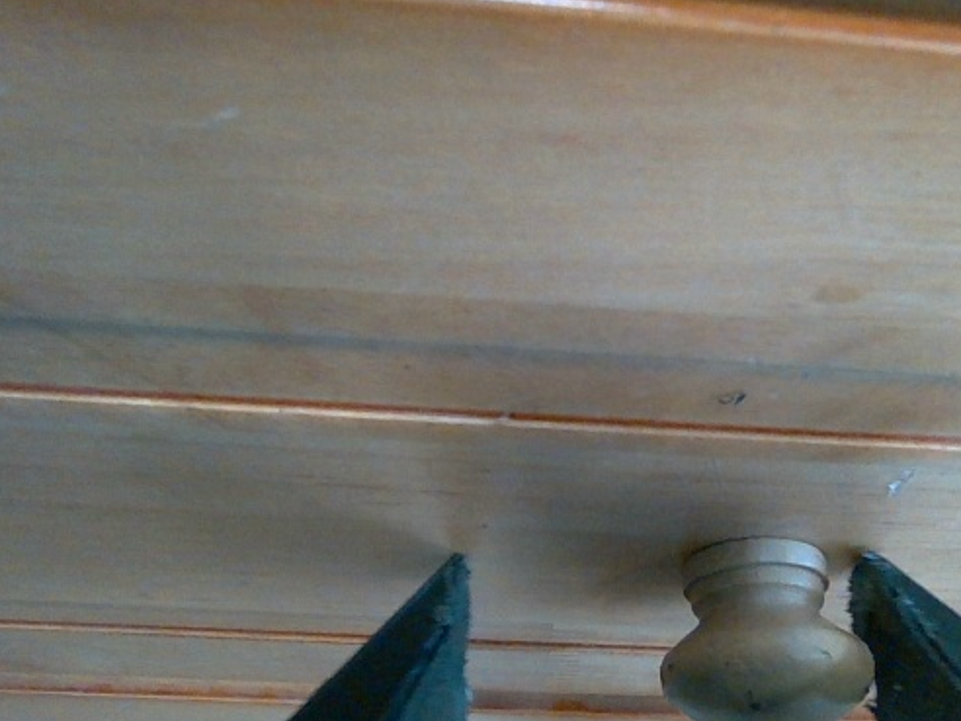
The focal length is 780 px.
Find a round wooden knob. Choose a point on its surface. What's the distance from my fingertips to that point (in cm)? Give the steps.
Where the fingertips would meet: pixel (650, 573), depth ≈ 10.0 cm
Round wooden knob: pixel (762, 641), depth ≈ 8.8 cm
Ahead = object depth - fingertip depth = 8.8 - 10.0 = -1.2 cm
Right of the fingertips ≈ 1.2 cm
Down from the fingertips ≈ 0.5 cm
Total distance = √(ahead² + right² + down²) = √((-1.2)² + 1.2² + 0.5²) = 1.8 cm
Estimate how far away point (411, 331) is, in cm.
6.2
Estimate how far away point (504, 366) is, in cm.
6.5
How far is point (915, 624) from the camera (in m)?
0.08
